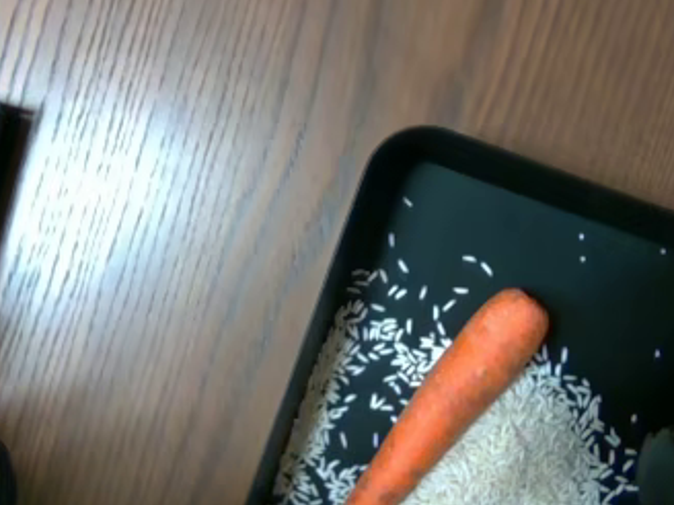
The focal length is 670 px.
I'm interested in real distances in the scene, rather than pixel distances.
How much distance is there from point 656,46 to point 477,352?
16.0cm

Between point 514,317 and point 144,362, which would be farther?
point 144,362

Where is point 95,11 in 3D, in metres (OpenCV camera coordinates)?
(-0.112, -0.112, 0.304)

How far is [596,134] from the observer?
302 millimetres

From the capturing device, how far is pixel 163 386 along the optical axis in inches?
12.45

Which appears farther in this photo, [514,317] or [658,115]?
[658,115]

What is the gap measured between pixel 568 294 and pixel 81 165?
9.12 inches

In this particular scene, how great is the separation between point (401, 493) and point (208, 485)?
0.092 m

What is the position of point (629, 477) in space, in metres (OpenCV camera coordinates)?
(0.133, 0.102, 0.307)

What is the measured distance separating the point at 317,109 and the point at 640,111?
14.6 cm

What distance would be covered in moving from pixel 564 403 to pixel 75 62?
0.897ft

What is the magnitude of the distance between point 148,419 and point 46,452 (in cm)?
5.3

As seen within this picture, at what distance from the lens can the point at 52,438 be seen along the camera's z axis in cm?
31.9

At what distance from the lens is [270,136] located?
307mm

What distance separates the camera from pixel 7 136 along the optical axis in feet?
0.993

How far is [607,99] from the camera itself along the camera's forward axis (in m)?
0.301

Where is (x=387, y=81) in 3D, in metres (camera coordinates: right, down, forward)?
(0.023, -0.079, 0.303)

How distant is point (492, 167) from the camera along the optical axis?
0.932ft

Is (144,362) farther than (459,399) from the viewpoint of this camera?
Yes

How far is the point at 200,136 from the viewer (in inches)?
12.10

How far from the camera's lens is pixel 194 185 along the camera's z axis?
0.309m
